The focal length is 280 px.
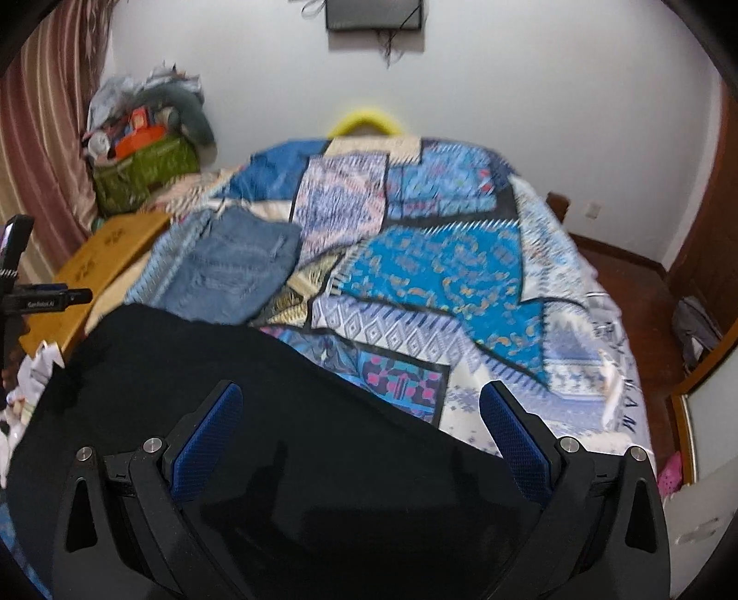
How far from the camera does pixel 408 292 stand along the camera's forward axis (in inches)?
10.03

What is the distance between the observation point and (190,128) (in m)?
1.085

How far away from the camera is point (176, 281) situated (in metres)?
0.383

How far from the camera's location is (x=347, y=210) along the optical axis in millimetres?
489

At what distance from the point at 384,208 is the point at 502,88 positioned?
103.6cm

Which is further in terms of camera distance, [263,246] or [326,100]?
[326,100]

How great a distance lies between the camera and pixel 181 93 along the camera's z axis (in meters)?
0.911

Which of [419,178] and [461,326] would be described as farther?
[419,178]

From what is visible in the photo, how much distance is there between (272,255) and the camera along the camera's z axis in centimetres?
41.0

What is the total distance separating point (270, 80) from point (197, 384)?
1.442m

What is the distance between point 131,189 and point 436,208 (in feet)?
4.933

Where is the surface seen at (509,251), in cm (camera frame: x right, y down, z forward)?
(21.1, -7.8, 36.1)

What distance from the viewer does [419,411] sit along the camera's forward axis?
0.207m

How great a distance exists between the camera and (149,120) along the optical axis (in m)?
0.892

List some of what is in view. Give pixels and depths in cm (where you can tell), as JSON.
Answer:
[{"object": "wall-mounted dark screen", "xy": [373, 14]}, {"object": "patchwork-covered bed", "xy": [461, 276], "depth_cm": 28.9}, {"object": "patchwork blue bedspread", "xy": [438, 276], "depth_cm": 27.2}]

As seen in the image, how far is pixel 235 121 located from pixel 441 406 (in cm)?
161.2

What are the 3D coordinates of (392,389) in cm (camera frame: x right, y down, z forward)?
(2.4, 6.4, 21.2)
